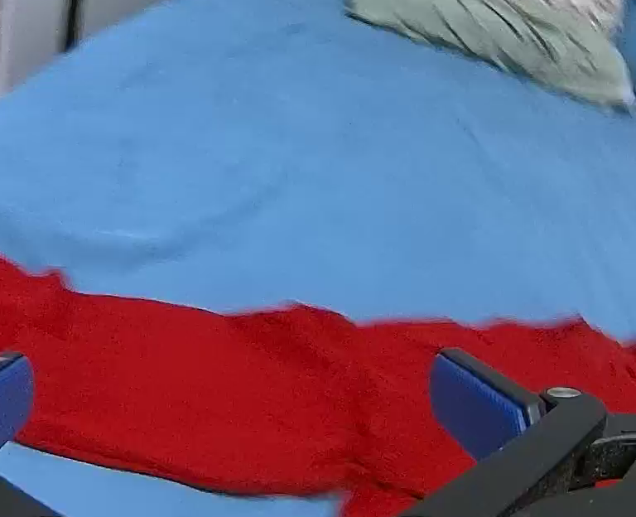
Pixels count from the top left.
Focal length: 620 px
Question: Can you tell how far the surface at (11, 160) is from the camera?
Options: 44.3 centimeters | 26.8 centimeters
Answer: 44.3 centimeters

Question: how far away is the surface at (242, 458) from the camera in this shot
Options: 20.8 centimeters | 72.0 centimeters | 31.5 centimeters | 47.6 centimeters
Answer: 31.5 centimeters

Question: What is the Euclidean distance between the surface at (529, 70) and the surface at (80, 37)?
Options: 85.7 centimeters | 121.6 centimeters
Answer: 85.7 centimeters

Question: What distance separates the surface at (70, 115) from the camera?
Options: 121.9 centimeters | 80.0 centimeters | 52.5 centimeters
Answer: 52.5 centimeters

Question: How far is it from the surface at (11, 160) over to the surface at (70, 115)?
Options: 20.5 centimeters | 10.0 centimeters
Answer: 10.0 centimeters

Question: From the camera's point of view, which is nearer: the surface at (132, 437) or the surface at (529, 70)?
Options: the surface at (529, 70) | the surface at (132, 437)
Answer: the surface at (132, 437)

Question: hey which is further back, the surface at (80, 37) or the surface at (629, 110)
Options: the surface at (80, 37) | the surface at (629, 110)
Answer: the surface at (629, 110)

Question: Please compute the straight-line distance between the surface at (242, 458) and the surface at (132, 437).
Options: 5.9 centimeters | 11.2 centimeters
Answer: 5.9 centimeters

